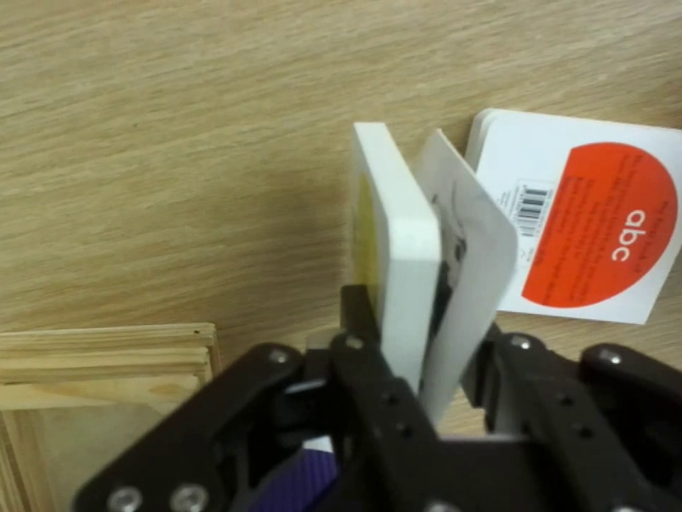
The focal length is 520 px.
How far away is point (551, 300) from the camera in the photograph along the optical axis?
9.62 inches

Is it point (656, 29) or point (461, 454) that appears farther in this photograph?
point (656, 29)

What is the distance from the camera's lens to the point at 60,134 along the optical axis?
21.6 cm

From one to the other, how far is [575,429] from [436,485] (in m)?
0.03

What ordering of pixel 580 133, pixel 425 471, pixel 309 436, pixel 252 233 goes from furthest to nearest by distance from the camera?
pixel 252 233 > pixel 580 133 > pixel 309 436 > pixel 425 471

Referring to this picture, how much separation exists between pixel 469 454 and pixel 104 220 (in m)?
0.20

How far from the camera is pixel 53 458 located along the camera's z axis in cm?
27.1

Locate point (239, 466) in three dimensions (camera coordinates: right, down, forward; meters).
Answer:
(-0.020, 0.041, 0.100)

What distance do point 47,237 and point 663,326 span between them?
30.0 centimetres

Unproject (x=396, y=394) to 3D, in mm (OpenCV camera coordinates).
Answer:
(11, 26, 100)

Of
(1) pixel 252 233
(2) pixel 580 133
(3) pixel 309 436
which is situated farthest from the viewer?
(1) pixel 252 233

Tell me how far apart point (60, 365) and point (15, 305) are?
0.05m

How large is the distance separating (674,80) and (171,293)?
240 mm

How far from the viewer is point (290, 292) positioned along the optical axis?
248 mm

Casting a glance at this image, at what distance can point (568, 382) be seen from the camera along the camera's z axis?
10.6 centimetres

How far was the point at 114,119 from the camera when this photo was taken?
215 millimetres

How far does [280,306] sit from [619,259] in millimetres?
154

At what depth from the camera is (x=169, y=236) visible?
235 millimetres

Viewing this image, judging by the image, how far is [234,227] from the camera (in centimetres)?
23.5

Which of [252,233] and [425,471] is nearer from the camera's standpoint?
[425,471]

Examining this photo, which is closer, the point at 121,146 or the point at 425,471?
the point at 425,471

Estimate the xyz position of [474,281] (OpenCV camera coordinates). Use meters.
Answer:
(0.034, 0.007, 0.134)

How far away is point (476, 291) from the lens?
13.3 centimetres
